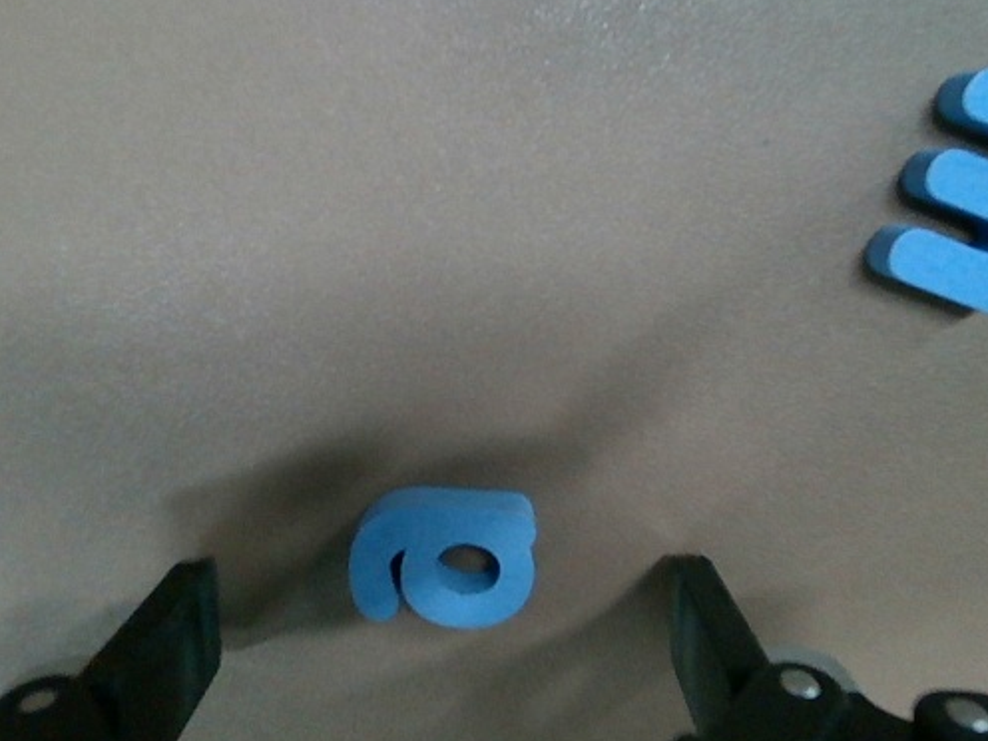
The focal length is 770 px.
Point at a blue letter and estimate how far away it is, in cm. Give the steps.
Pixel: (415, 524)
Edges: (352, 552), (533, 562)
Apparent size = √((533 − 352)² + (562 − 552)²) = 181 px
Real size ≈ 3.1 cm
Distance = focal length × real size / apparent size = 770 × 3.1 / 181 = 13.2 cm
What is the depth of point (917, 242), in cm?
12.6
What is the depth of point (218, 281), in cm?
13.6
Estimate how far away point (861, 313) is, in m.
0.136
